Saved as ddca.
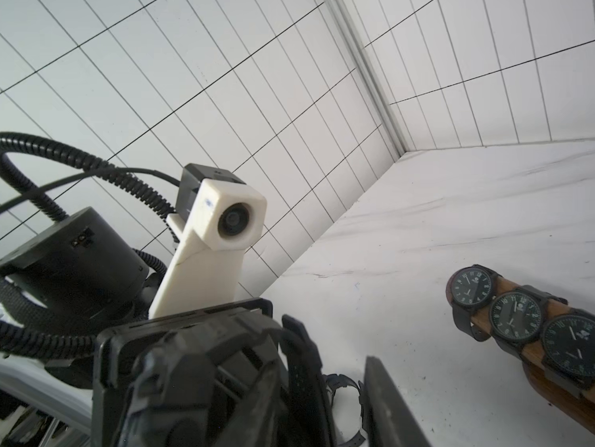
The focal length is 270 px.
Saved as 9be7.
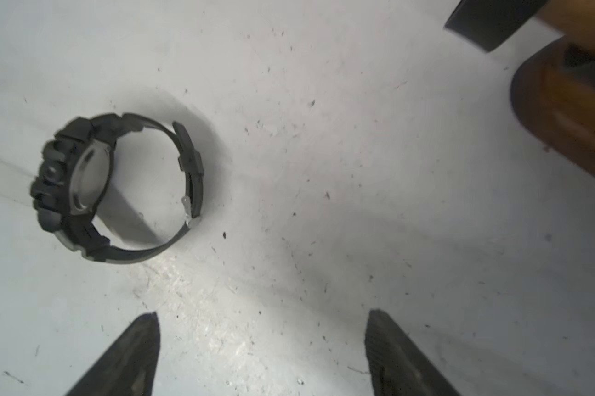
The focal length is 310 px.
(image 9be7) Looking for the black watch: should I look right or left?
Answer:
left
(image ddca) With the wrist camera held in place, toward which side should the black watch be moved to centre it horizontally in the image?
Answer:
left
